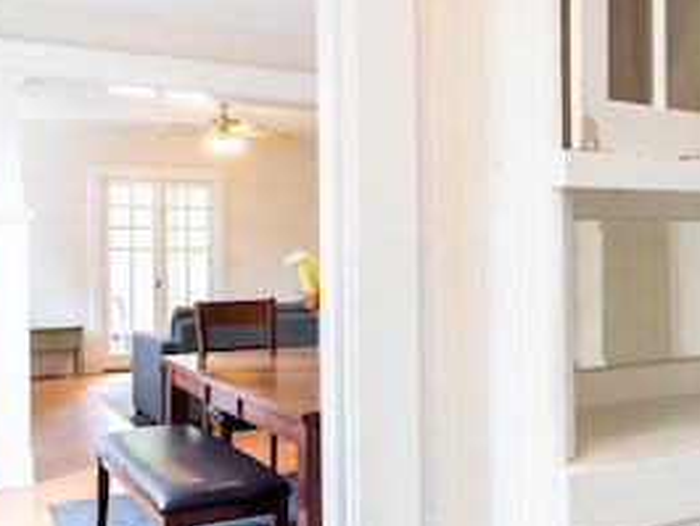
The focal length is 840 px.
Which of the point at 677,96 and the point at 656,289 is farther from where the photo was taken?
the point at 656,289

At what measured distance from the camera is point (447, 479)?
1211 mm

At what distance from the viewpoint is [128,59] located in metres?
4.74

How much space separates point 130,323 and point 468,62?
26.1 ft

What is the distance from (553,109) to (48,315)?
814 cm

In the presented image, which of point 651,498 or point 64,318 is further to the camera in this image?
point 64,318

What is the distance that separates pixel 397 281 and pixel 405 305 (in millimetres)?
35

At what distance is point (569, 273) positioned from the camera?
1.12 m

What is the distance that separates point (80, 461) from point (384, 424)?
14.1 feet

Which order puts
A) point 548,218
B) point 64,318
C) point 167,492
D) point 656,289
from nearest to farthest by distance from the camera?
point 548,218
point 656,289
point 167,492
point 64,318

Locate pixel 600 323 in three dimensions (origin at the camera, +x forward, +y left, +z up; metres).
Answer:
(1.47, -0.46, -0.11)

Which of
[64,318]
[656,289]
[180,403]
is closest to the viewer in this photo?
[656,289]

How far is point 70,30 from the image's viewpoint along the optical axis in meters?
4.67

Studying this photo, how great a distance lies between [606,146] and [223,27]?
416 cm

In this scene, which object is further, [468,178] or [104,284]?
[104,284]

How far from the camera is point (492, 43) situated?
3.92 feet

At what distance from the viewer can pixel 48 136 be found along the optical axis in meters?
8.57

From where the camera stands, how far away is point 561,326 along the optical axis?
3.62 feet

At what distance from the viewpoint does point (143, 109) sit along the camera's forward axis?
7.91 m

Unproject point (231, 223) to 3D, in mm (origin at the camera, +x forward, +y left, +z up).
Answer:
(9131, 1199, 420)

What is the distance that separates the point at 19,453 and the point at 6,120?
169cm

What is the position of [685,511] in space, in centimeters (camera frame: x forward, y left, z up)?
(116, -48, -36)

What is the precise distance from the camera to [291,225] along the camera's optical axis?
932 centimetres
